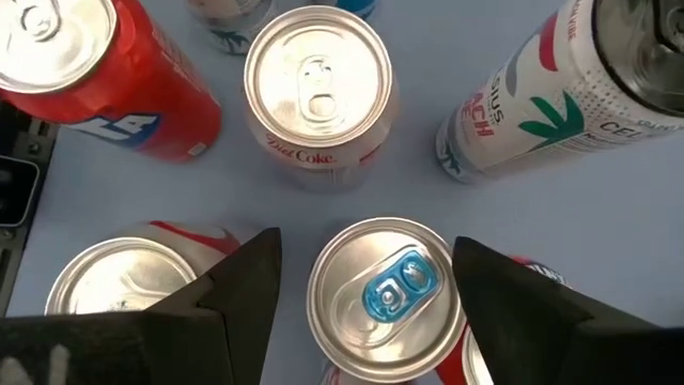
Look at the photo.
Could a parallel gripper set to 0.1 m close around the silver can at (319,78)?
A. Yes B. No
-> A. Yes
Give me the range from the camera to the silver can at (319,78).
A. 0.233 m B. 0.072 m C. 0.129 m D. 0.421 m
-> C. 0.129 m
